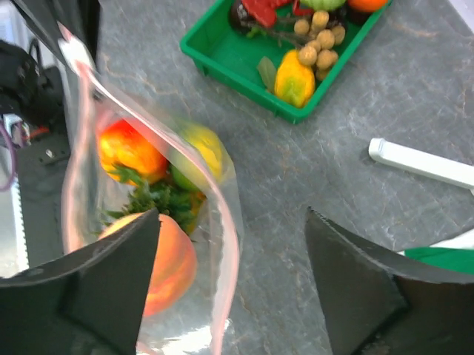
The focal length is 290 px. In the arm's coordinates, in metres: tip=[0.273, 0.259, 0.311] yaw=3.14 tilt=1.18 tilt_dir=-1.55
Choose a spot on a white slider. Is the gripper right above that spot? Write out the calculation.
White slider: pixel (392, 154)
Going straight down, the gripper lands at: (245, 254)
Gap right in the image ≈ 0.227 m
Gap up in the image ≈ 0.141 m
Image right, in the arm's axes = (cos(yaw), sin(yaw)) = (cos(3.14), sin(3.14)) = (-1.000, 0.002)
Image up, in the arm's axes = (-sin(yaw), cos(yaw)) = (-0.002, -1.000)
Move = gap right * image right + gap up * image up = 0.227 * (-1.000, 0.002) + 0.141 * (-0.002, -1.000) = (-0.227, -0.141) m
New position = tip + move = (0.273, 0.259) + (-0.227, -0.141) = (0.046, 0.118) m
Distance to move = sqrt((-0.227)^2 + (-0.141)^2) = 0.267 m
Lined up (within 0.02 m)? 0.267 >= 0.02, so no
